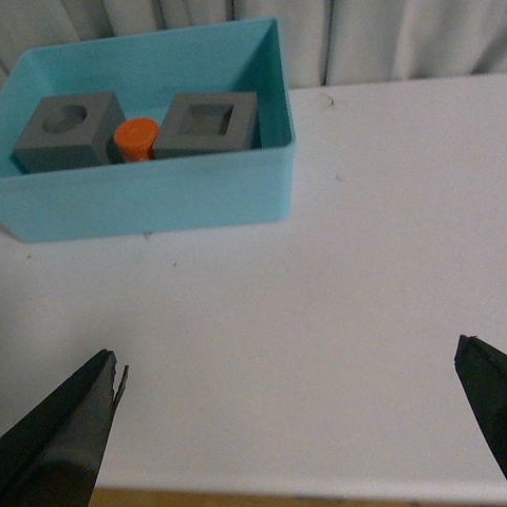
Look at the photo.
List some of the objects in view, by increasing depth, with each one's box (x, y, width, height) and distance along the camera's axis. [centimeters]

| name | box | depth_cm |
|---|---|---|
| orange cylinder | [113, 117, 45, 45] | 41.1 |
| gray block | [153, 92, 105, 66] | 42.8 |
| gray block | [14, 91, 112, 81] | 44.2 |

